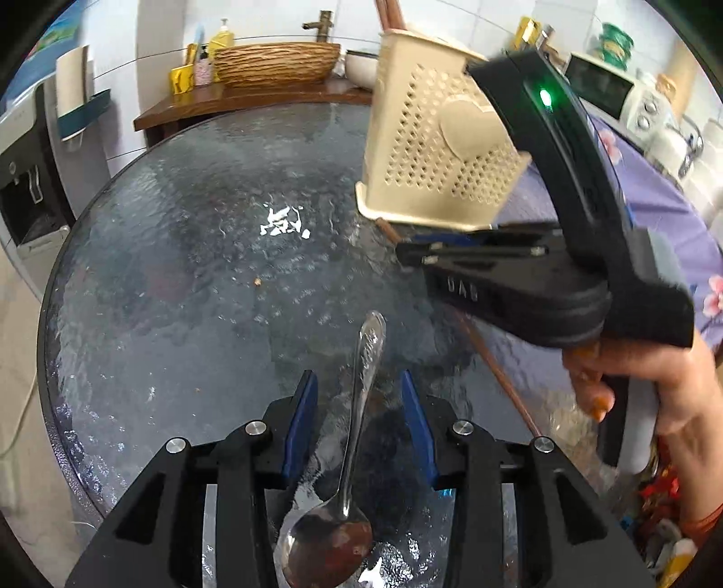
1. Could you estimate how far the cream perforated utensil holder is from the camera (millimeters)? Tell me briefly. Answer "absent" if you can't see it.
175 millimetres from the camera.
